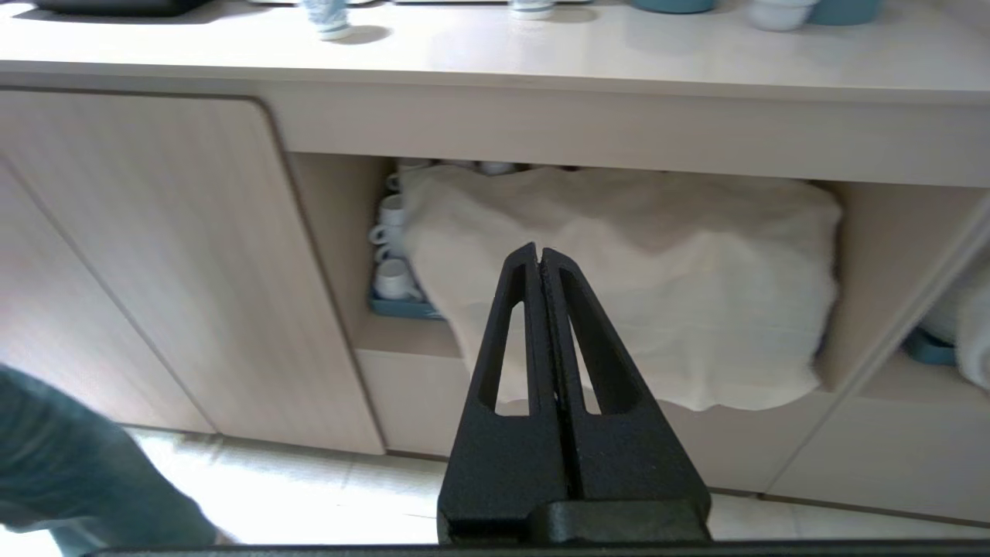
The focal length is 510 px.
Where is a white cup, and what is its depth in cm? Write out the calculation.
Position in the image: (393, 275)
Edge pixels: (397, 299), (399, 259)
Apparent size = sqrt((399 - 397)^2 + (299 - 259)^2) = 40 px
True size ≈ 7.3 cm
Distance from the camera = focal length * true size / apparent size = 510 * 7.3 / 40 = 93.1 cm
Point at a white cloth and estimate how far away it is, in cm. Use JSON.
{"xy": [699, 248], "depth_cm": 76.5}
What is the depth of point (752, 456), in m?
0.95
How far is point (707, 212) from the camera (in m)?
0.79
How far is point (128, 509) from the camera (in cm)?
86.8
